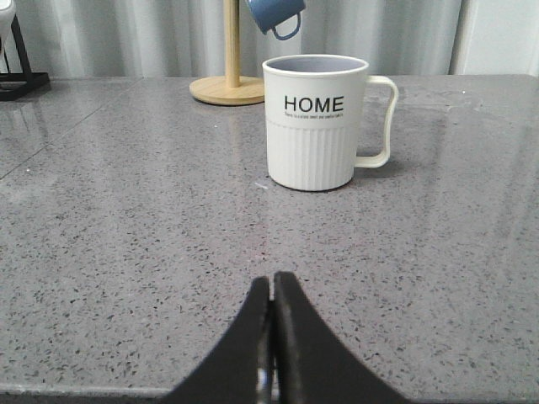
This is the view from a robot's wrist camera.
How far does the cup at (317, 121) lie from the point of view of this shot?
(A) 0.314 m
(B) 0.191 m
(A) 0.314 m
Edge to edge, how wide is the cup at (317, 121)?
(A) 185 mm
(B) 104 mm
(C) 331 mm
(B) 104 mm
